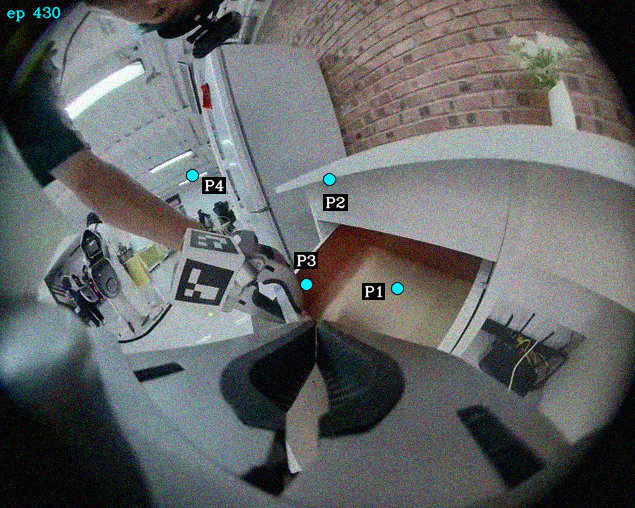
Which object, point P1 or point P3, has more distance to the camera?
point P3
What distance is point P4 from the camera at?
approx. 384.6cm
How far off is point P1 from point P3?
approx. 20.0cm
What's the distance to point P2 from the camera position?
approx. 21.9cm
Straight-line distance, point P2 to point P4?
approx. 601.5cm
